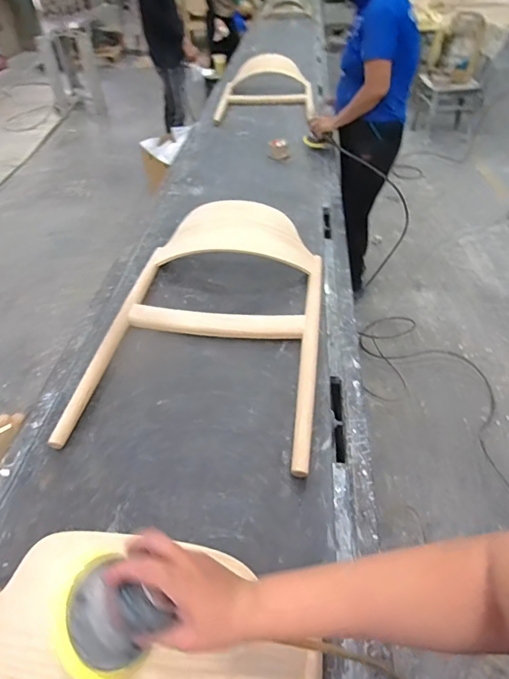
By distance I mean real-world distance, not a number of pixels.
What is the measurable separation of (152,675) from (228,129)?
7.414 ft

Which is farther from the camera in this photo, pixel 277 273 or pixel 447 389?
pixel 447 389

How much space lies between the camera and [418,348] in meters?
2.032

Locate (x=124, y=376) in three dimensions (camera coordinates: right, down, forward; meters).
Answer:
(-0.290, 0.083, 0.981)

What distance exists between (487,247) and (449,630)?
2547 mm

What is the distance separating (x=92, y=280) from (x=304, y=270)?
5.714 feet

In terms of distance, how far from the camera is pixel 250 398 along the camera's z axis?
0.961 meters

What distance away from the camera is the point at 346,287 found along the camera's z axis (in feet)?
4.038

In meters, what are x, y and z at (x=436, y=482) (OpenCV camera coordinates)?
(0.647, 0.508, 1.563)

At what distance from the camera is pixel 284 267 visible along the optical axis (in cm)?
124.3

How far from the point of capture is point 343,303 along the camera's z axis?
3.884 feet

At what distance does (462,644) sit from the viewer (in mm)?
353

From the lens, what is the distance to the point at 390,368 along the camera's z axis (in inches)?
77.07

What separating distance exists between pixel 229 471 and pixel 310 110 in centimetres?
208.7

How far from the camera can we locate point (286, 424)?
896mm

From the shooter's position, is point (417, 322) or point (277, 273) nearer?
point (277, 273)

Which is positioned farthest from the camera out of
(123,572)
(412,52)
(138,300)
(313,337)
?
(412,52)

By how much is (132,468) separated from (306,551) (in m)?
0.356

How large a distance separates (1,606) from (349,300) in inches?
38.08

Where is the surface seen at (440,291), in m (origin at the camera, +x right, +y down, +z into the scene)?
(1.029, -0.265, 2.435)

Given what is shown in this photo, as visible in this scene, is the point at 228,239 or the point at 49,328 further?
the point at 49,328

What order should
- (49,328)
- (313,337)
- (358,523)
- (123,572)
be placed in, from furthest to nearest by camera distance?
(49,328) → (313,337) → (358,523) → (123,572)

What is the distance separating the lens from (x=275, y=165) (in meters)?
1.858
